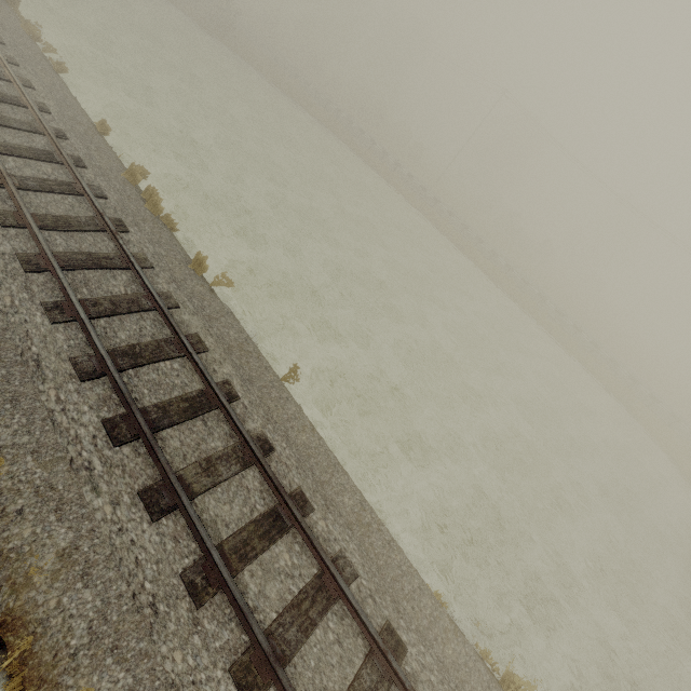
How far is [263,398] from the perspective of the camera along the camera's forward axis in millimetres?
8211

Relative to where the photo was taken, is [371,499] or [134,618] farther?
[371,499]

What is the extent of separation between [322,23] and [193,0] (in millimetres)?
31338

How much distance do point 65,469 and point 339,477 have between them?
505 cm

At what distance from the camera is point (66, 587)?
179 inches

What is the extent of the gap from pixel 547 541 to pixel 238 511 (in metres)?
11.1

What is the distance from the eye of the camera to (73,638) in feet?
14.2

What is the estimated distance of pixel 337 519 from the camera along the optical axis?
7.09 meters

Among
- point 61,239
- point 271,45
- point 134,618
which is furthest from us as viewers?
point 271,45

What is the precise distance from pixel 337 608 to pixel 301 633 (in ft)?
2.56

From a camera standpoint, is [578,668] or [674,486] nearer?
[578,668]

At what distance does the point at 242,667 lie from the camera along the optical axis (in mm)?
4785

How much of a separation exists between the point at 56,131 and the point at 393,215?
2236 centimetres

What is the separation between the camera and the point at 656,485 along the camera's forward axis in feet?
64.9

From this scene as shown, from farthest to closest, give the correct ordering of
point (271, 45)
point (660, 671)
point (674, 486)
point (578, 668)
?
1. point (271, 45)
2. point (674, 486)
3. point (660, 671)
4. point (578, 668)

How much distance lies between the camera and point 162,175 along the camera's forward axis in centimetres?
1432

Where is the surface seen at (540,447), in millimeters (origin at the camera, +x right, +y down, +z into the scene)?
(8910, 4665, 15797)

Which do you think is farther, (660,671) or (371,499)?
(660,671)

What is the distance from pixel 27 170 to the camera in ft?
28.7

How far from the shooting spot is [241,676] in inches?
186

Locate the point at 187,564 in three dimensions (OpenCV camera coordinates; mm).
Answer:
(-2409, 3330, 5262)

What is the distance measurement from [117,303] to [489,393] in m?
15.5
